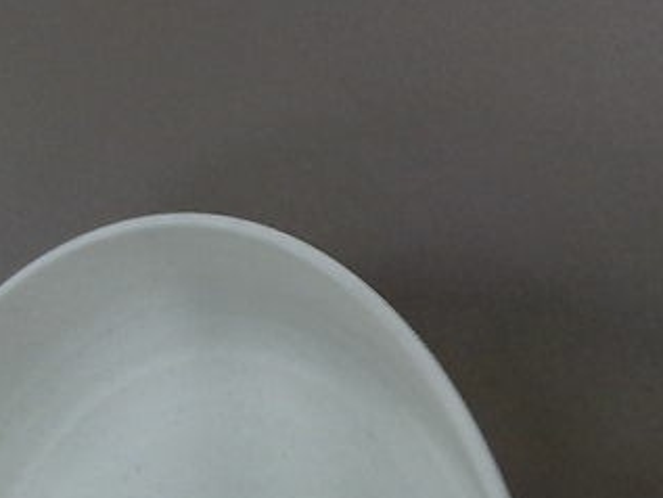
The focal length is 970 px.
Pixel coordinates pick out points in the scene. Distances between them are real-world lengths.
Distance between the spot at column 113, row 36 and the spot at column 488, row 258 please
Spell it out.
fourteen centimetres
What's the camera depth reading for the spot at column 410, row 187? Spell it out.
twenty-three centimetres
Need depth of the spot at column 599, row 409 from the camera. Spell it out.
nineteen centimetres
